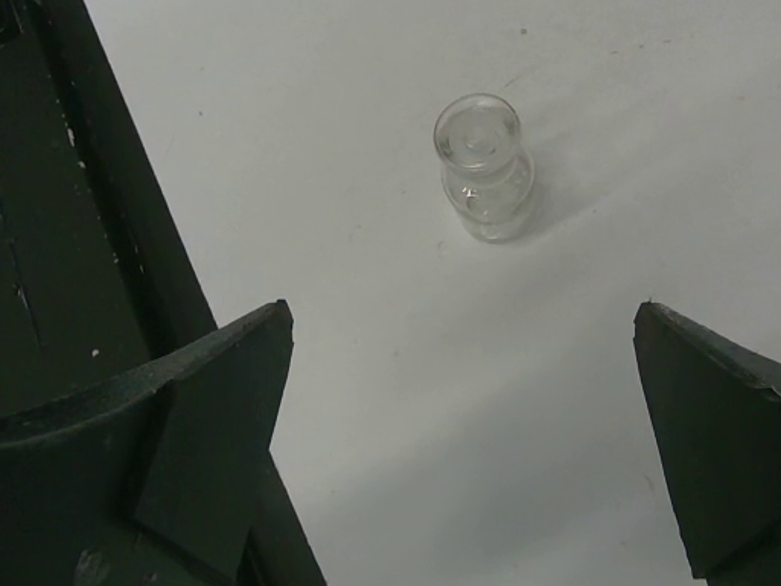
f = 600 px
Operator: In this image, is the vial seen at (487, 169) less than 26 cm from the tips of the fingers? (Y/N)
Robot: Y
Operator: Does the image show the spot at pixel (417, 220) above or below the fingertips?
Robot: above
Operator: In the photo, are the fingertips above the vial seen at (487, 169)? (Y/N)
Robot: N
